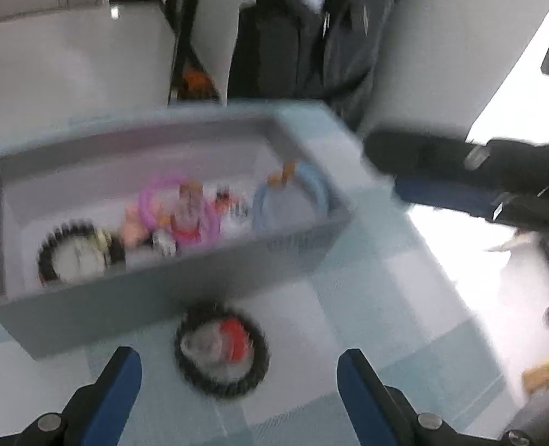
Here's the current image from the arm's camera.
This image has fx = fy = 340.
Find the real distance, not the image one, between the spot at pixel (248, 383) and the spot at pixel (425, 235). Answer in a sentence.
It's about 220 millimeters.

depth of the spot at pixel (425, 235)
Answer in a sentence.
Its depth is about 295 millimeters.

Tell me which of the spot at pixel (220, 203) and the spot at pixel (127, 64) sits nearer to the lens. Answer in a sentence.
It's the spot at pixel (220, 203).

Range to the spot at pixel (248, 383)? Answer in a sentence.
It's roughly 157 millimeters from the lens.

How far does the camera sit from the spot at pixel (446, 40)? Answer in a sentence.
I'd say 342 millimeters.

i need the depth for the spot at pixel (89, 230)
Answer in a sentence.
The camera is 181 millimeters from the spot at pixel (89, 230).

The spot at pixel (127, 64) from the spot at pixel (89, 230), distance? Answer in a sentence.
That's roughly 1288 millimeters.

Is the separation between the spot at pixel (257, 328) and the camera under 300 millimeters?
yes

